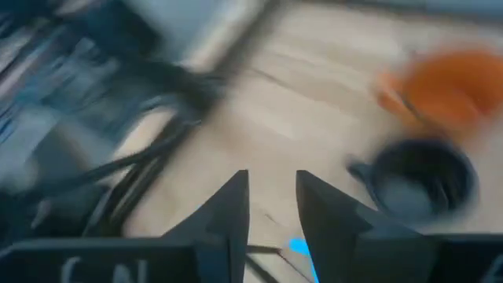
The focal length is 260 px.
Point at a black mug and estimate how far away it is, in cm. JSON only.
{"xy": [420, 185], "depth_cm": 30.1}
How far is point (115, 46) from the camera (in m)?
0.443
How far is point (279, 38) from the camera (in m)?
0.639
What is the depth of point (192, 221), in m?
0.064
